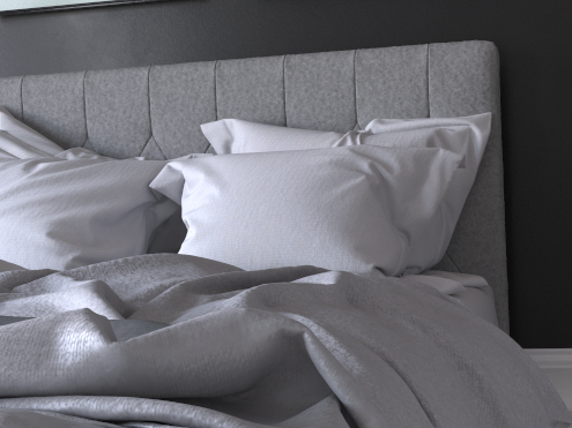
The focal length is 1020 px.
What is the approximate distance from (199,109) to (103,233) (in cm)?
61

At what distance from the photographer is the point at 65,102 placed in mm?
3506

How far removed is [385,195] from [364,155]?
0.40 ft

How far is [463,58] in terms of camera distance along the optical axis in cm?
307

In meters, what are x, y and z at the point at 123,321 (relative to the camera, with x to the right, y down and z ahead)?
(-0.21, 0.14, 1.38)

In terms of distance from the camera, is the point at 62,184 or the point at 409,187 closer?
the point at 409,187

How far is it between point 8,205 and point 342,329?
4.71 feet

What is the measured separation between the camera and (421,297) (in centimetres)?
224

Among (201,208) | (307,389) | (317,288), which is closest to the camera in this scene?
(307,389)

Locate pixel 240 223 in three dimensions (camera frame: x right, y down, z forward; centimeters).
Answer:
(-11, 2, 266)

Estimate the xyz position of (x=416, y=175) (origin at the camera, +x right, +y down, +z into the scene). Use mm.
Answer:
(354, -104, 2772)

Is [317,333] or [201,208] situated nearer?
[317,333]

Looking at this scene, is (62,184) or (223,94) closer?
(62,184)

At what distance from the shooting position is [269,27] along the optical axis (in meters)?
3.44

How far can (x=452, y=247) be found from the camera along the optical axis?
310 centimetres

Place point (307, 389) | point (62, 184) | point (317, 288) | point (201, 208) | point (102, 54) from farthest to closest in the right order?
point (102, 54), point (62, 184), point (201, 208), point (317, 288), point (307, 389)

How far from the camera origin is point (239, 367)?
3.63 ft

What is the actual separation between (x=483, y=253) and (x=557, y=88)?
1.87 ft

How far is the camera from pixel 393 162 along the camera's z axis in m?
2.76

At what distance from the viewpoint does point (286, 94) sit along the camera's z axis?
10.7 ft

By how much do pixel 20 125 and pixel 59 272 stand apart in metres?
1.29

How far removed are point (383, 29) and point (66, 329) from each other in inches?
93.6

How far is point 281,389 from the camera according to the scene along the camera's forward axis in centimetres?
117
